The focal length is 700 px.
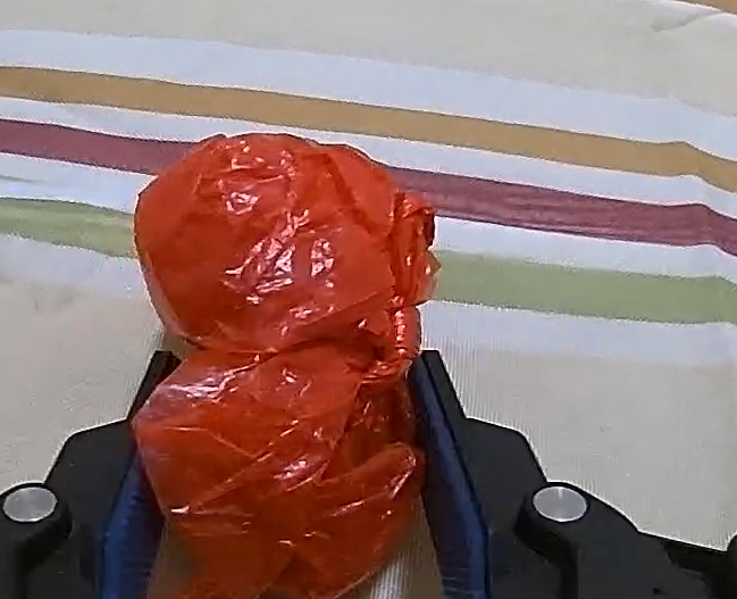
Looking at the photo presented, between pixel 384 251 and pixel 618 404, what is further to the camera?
pixel 618 404

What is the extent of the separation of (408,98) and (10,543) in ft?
0.450

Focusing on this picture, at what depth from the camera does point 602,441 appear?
0.126 metres

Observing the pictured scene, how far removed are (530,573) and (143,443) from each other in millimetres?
51

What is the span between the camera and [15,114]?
160 millimetres

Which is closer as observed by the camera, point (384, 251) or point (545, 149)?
point (384, 251)

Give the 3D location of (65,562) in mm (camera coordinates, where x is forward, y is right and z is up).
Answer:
(72, -34, -31)

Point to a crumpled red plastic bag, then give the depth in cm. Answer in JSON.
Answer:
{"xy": [292, 365], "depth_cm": 9.5}

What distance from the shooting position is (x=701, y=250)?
0.150 metres

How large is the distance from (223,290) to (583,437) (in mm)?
73

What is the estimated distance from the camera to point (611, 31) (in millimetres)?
190

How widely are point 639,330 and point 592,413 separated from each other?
2.2 centimetres

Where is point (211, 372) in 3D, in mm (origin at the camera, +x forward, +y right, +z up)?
(92, -21, -10)

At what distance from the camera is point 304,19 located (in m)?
0.183

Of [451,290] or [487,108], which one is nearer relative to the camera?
[451,290]

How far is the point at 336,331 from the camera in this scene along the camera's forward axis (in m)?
0.098

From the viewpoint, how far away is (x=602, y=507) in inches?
3.21

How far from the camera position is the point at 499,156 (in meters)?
0.161
